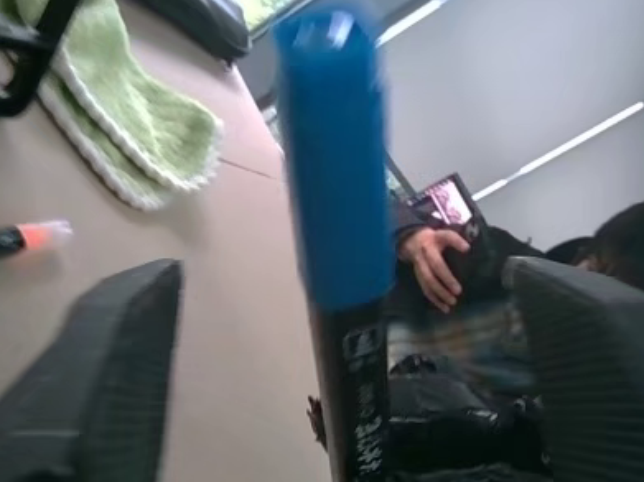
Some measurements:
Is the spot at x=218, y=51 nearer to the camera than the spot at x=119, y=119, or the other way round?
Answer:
The spot at x=119, y=119.
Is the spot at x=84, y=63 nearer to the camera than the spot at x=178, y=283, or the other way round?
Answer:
The spot at x=178, y=283.
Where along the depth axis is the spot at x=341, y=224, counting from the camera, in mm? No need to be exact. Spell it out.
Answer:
Ninety-two millimetres.
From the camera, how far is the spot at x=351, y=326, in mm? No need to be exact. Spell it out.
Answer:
One hundred two millimetres.
